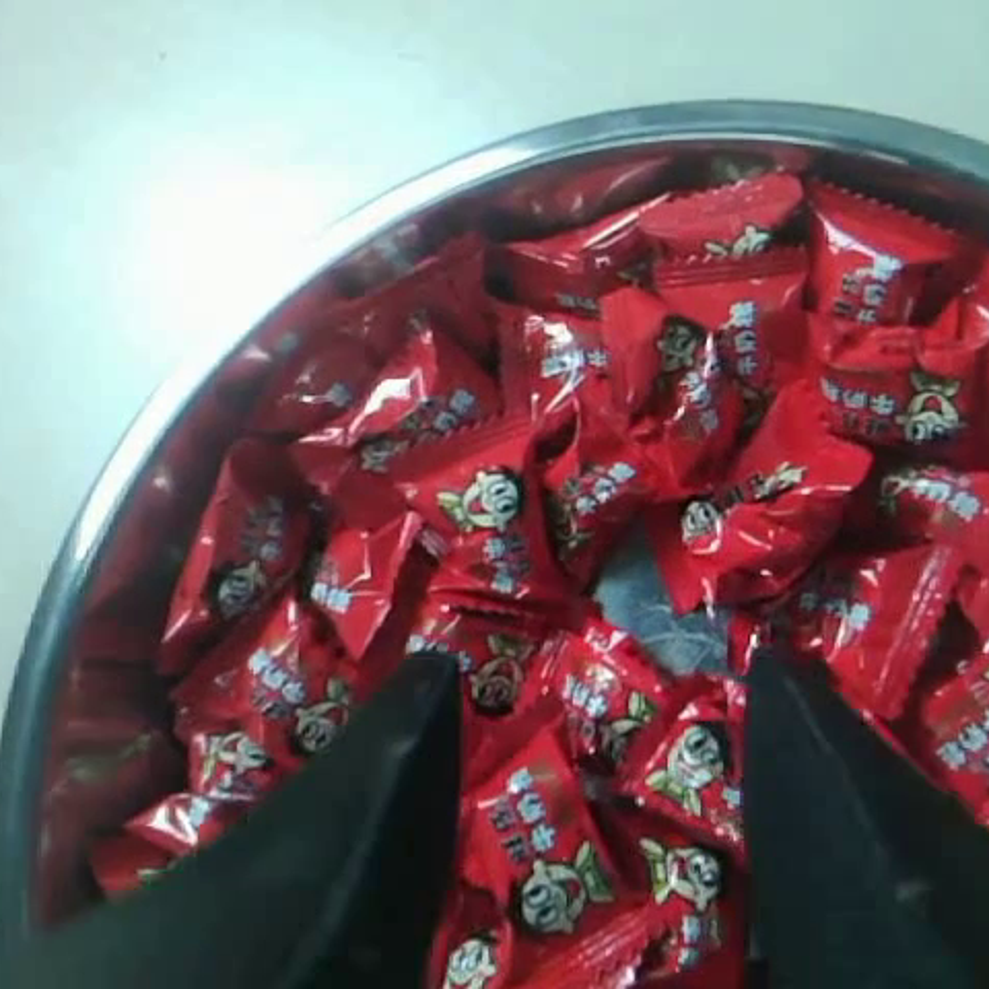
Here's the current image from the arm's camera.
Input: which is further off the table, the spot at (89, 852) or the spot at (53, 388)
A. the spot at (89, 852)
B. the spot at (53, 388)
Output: A.
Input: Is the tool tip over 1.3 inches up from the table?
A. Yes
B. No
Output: A.
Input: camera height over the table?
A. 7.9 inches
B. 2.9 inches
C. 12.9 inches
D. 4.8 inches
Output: A.
